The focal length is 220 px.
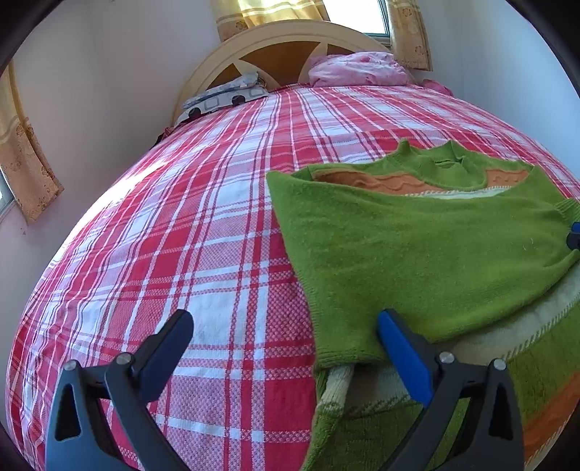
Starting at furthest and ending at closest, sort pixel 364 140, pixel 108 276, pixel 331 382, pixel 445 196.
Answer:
pixel 364 140
pixel 108 276
pixel 445 196
pixel 331 382

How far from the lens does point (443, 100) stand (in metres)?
0.512

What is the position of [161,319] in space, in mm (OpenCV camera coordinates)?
(-98, 57, 154)

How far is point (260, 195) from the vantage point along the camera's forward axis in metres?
0.241

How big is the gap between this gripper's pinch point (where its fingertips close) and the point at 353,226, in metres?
0.070

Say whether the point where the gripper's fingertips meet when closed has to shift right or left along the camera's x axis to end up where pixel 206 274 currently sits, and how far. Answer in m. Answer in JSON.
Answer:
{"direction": "left", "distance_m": 0.064}

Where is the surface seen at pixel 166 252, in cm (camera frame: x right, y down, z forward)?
(-12.1, 0.5, 21.2)

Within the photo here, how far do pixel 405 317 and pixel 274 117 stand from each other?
1.954 feet

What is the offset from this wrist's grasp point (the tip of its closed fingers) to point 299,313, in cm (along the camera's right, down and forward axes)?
(1.1, 0.6, 0.5)

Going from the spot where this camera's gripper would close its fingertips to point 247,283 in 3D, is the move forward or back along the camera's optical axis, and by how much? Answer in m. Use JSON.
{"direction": "forward", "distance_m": 0.031}

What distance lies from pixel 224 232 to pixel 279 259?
2.77 inches

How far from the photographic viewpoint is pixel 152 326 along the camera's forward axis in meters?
0.149

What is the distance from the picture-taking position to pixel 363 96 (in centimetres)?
59.0

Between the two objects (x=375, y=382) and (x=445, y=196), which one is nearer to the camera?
(x=375, y=382)

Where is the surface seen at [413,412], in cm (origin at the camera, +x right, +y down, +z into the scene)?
(6.3, 7.9, 7.1)

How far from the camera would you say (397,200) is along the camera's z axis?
0.535ft

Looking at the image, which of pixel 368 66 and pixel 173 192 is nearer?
pixel 173 192

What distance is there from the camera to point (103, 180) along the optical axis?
1167 mm

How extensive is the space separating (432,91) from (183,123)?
1.375 meters

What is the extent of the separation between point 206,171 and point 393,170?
0.275 m

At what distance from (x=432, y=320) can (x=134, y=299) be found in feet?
0.786

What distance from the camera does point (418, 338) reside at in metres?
0.074

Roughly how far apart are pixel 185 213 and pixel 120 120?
1942mm

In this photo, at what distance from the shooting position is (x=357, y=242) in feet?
0.443

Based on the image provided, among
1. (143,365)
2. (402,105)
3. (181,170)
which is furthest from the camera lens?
(402,105)

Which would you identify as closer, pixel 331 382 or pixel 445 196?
pixel 331 382

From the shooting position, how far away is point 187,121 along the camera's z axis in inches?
42.24
